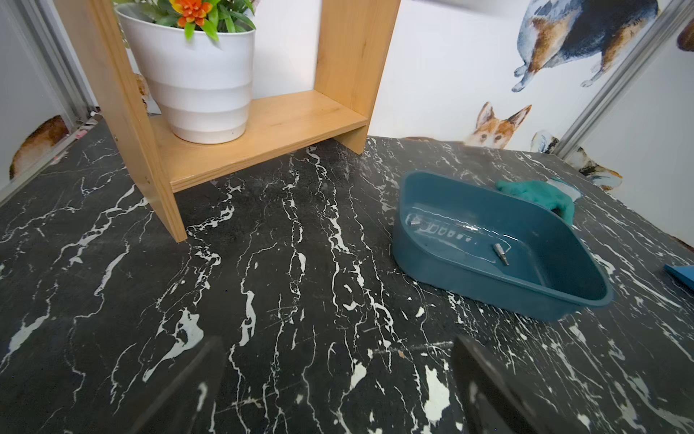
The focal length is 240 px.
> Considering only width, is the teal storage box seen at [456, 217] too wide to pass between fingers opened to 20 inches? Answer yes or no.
No
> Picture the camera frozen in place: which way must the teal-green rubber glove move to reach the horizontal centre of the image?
Left
